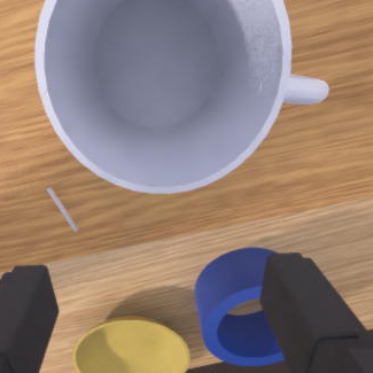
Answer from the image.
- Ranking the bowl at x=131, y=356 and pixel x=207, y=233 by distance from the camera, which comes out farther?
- the bowl at x=131, y=356
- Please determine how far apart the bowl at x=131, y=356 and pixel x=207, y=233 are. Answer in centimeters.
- approximately 17.9 cm
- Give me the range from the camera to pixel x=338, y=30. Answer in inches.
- approximately 8.1 in
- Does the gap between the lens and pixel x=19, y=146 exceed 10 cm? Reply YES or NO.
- YES
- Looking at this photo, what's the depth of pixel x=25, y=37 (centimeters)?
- approximately 18.1 cm
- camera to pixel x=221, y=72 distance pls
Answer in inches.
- approximately 7.5 in
